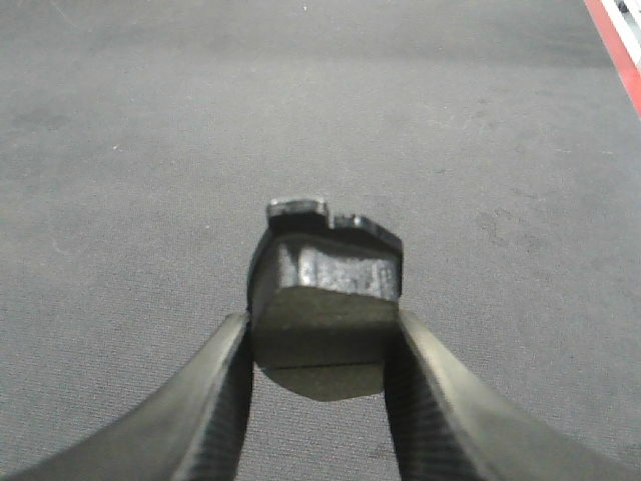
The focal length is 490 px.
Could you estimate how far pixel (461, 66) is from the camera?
670 mm.
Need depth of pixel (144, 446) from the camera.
65 mm.
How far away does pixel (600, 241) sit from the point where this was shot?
451 mm.
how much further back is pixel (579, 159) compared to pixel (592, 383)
170 mm.
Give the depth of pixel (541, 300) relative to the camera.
409 mm.
